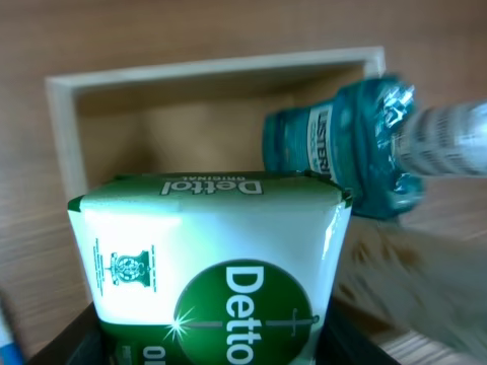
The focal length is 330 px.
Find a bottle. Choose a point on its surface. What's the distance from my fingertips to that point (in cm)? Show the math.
Where the fingertips would meet: pixel (213, 299), depth ≈ 9.5 cm
Bottle: pixel (360, 138), depth ≈ 17.3 cm
Forward = object depth - fingertip depth = 17.3 - 9.5 = 7.8 cm
Right of the fingertips ≈ 7.7 cm
Down from the fingertips ≈ -5.7 cm
Distance = √(forward² + right² + down²) = √(7.8² + 7.7² + (-5.7)²) = 12.4 cm
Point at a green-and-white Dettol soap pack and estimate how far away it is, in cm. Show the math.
Location: (211, 246)
Edges: (85, 269), (335, 269)
Apparent size = 335 - 85 = 250 px
True size ≈ 5.0 cm
Depth = focal length × true size / apparent size = 330 × 5.0 / 250 = 6.6 cm
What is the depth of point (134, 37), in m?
0.256
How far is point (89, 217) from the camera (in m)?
0.062
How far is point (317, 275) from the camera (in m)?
0.065
